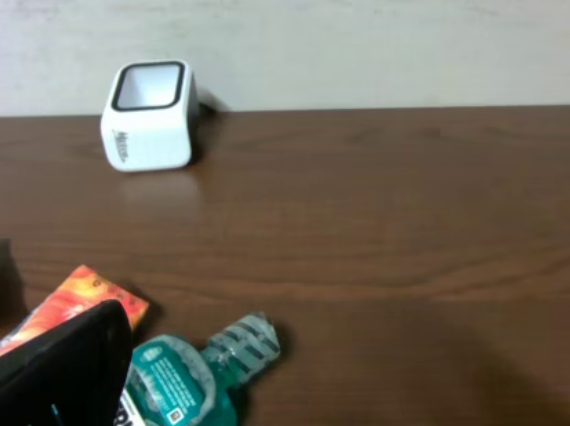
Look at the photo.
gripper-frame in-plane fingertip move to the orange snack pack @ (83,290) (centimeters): left: 16, down: 11
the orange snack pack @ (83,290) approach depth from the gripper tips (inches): 6
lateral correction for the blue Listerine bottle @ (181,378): left
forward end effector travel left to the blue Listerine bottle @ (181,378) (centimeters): 9
